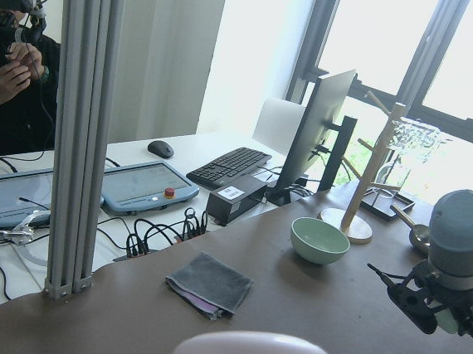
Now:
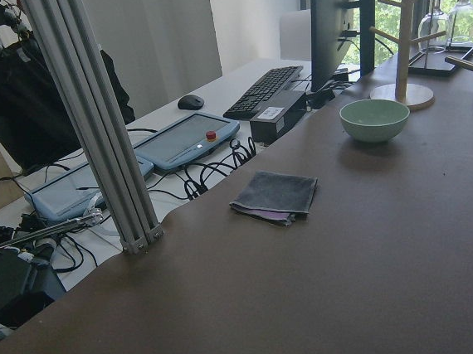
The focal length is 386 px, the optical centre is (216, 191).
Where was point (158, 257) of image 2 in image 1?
[77, 311]
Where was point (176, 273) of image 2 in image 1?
[89, 336]
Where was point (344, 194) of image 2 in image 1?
[272, 305]
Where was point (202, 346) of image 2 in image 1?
out of view
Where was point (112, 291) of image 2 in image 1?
[16, 334]
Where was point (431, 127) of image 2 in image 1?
[362, 265]
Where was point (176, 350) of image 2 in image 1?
out of view
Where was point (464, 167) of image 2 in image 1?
[378, 316]
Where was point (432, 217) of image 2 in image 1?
out of view
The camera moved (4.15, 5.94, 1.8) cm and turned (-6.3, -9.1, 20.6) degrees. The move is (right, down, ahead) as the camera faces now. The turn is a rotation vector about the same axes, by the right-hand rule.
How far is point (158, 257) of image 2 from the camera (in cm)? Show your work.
Match in image 1: (77, 311)
Lens distortion: small
With the camera's turn undone = (77, 311) rotated by (6.3, 9.1, -20.6) degrees = (185, 291)
Shift in y = 291 - 257 = 34 px
Pixels from centre = 291 - 191 = 100 px
Depth = (focal length * move down - pixels from centre * move ahead) / shift = (386 * 5.94 - 100 * 1.8) / 34 = (2292.84 - 180) / 34 = 2112.84 / 34 = 62.1 cm
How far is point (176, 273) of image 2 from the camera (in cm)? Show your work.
Match in image 1: (89, 336)
Lens distortion: small
With the camera's turn undone = (89, 336) rotated by (6.3, 9.1, -20.6) degrees = (204, 309)
Shift in y = 309 - 273 = 36 px
Pixels from centre = 309 - 191 = 118 px
Depth = (focal length * move down - pixels from centre * move ahead) / shift = (386 * 5.94 - 118 * 1.8) / 36 = (2292.84 - 212.4) / 36 = 2080.44 / 36 = 57.8 cm
